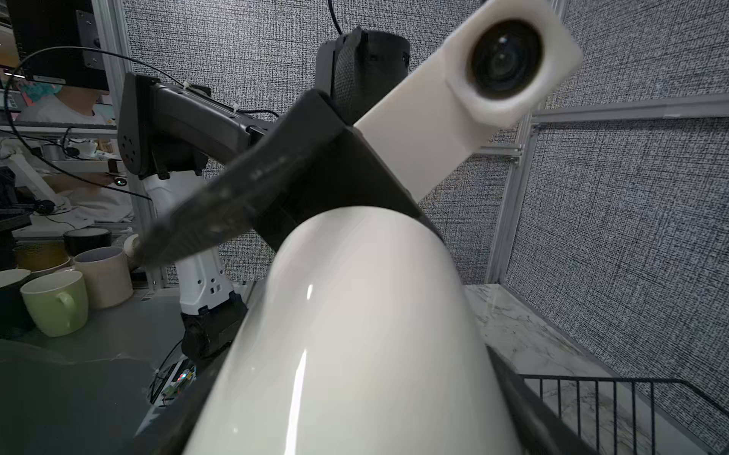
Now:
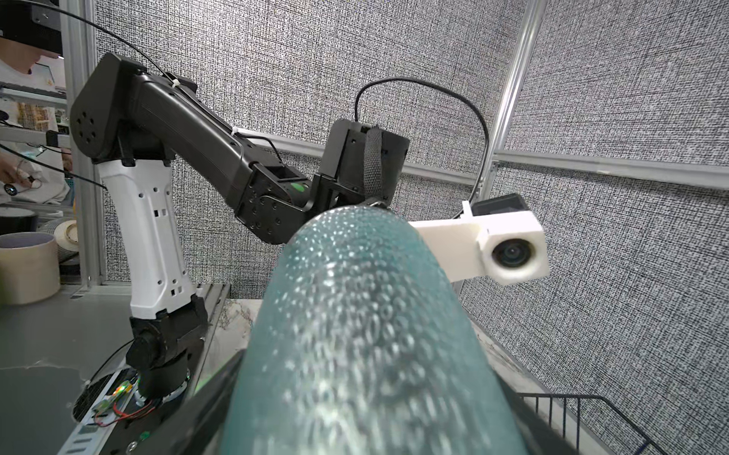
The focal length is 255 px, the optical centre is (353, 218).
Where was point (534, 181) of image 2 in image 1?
[584, 139]
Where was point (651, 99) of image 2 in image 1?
out of view
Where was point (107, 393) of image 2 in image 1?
[173, 379]
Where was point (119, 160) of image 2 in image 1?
[156, 175]
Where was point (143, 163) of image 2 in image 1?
[176, 174]
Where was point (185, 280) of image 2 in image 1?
[222, 279]
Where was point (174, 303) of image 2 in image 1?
[214, 300]
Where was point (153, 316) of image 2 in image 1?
[196, 312]
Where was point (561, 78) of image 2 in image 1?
[610, 12]
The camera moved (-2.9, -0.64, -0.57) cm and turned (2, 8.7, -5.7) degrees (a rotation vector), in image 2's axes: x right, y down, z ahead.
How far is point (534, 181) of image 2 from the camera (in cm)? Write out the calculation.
Same point in image 1: (584, 139)
Lens distortion: small
Without the rotation = (584, 139) rotated by (-2, -8.7, 5.7) degrees = (525, 176)
Disparity in x = 525 − 534 = -9 px, too small to triangulate
Depth by eye ≈ 69.4 cm
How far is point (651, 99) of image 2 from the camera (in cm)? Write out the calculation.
Same point in image 1: out of view, so can't triangulate
Depth by eye ≈ 49.3 cm
